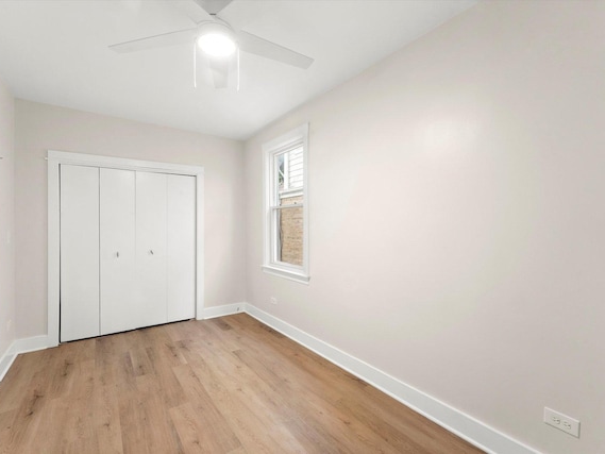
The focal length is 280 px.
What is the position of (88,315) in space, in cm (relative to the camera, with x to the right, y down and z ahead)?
(-250, 103, 319)

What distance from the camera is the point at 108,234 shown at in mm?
3308

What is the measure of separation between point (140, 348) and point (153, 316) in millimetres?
676

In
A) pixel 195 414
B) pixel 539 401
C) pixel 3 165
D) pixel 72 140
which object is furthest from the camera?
pixel 72 140

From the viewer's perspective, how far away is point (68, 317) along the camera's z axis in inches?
121

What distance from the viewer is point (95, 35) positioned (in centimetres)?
192

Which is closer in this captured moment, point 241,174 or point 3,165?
point 3,165

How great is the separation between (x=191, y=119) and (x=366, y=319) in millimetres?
3045

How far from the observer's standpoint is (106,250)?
10.8 feet

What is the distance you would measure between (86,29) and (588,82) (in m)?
2.92

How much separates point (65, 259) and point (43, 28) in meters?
2.31

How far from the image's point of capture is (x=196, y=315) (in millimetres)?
3921

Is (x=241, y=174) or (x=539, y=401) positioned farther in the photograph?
(x=241, y=174)

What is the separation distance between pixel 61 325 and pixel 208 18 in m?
3.48

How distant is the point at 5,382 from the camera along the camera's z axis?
7.43ft

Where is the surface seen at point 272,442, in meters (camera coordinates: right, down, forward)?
(-0.19, 1.32, 1.72)

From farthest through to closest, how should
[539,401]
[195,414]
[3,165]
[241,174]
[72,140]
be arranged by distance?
[241,174] > [72,140] > [3,165] > [195,414] > [539,401]

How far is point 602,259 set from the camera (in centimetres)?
135

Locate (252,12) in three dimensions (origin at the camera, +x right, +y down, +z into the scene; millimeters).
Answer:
(-263, -1112, 1454)

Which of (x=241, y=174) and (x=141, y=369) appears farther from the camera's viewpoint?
(x=241, y=174)

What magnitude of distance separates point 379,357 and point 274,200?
2.30 metres

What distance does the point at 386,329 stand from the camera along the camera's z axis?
2.29m

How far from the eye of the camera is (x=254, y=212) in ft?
13.4
